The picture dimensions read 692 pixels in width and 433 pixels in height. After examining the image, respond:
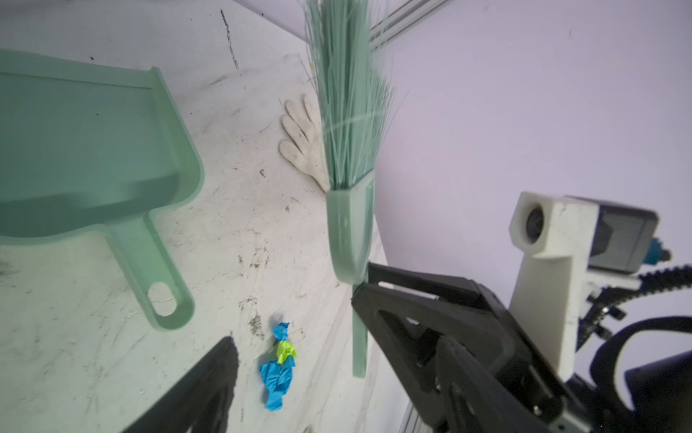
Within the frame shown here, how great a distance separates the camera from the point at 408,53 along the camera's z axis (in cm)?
52.0

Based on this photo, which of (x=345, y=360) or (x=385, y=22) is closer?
(x=345, y=360)

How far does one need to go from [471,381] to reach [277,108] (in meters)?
0.37

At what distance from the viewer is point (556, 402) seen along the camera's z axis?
110mm

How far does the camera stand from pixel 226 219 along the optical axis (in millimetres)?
264

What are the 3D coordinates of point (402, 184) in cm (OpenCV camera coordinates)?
(14.9, -6.4, 58.4)

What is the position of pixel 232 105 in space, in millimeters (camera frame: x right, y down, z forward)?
(-130, -123, 296)

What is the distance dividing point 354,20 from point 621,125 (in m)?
0.53

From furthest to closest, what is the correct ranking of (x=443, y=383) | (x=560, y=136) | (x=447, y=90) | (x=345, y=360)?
(x=447, y=90) → (x=560, y=136) → (x=345, y=360) → (x=443, y=383)

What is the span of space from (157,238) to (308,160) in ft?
0.80

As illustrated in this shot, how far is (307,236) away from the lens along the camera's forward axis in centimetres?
35.9

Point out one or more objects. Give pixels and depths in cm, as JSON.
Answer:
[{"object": "pale green dustpan", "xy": [85, 150], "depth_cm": 18.2}]

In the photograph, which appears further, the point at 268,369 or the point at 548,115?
the point at 548,115

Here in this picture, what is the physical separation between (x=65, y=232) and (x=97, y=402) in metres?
0.11

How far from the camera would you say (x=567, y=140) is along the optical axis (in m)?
0.42

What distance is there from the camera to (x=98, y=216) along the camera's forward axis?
18.2 cm

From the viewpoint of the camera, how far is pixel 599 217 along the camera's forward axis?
0.374 feet

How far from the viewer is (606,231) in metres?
0.11
